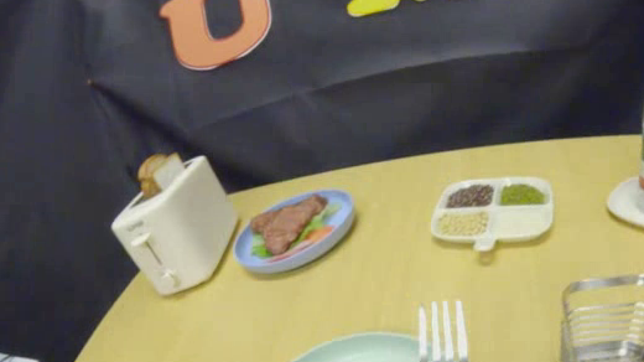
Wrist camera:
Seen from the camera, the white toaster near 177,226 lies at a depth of 551 mm.
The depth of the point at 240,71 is 929 mm.
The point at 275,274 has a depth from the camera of 531 mm.
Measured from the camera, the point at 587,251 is 352 mm away.
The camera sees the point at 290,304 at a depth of 452 mm.
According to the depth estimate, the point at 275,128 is 963 mm from the camera.
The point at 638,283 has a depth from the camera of 186 mm.
